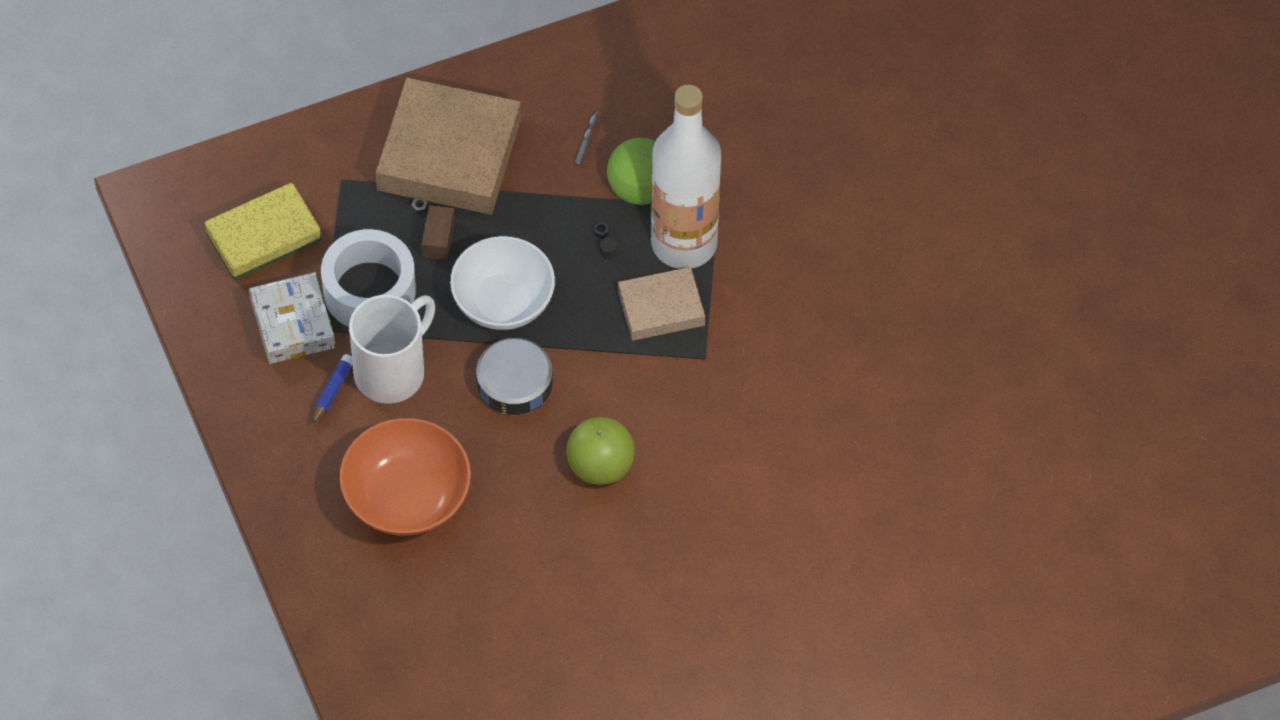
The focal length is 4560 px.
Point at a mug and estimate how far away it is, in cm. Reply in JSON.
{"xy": [389, 346], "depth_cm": 515.0}
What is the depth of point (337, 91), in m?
6.25
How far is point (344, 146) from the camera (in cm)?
528.9
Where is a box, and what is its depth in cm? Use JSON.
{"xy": [292, 318], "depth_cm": 514.1}
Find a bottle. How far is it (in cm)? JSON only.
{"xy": [685, 186], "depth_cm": 505.2}
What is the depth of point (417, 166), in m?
5.23
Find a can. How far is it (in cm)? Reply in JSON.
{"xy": [514, 376], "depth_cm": 509.6}
